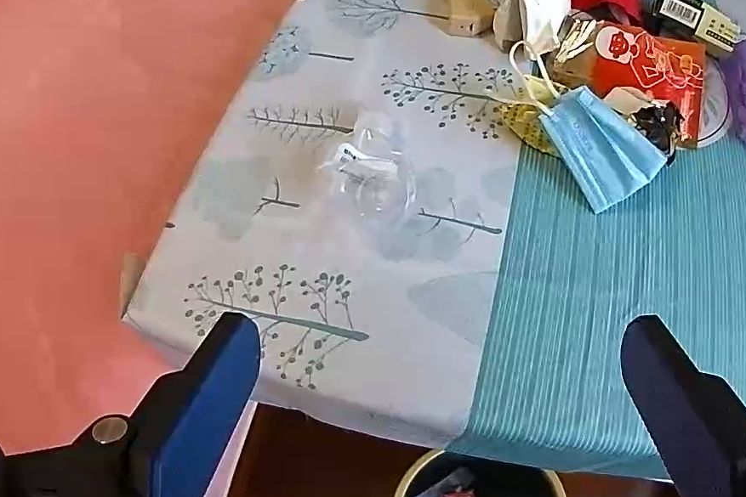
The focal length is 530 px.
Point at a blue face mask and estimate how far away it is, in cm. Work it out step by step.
Pixel: (603, 150)
Endpoints: (565, 164), (631, 124)
Size in pixels = √((631 - 565)² + (164 - 124)²) = 77 px
Actual size ≈ 5.6 cm
Distance from the camera = focal length × actual size / size in pixels = 530 × 5.6 / 77 = 38.5 cm
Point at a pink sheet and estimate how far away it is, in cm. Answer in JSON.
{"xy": [2, 127], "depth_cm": 54.7}
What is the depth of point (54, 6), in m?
0.689
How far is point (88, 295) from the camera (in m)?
0.443
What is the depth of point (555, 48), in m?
0.435
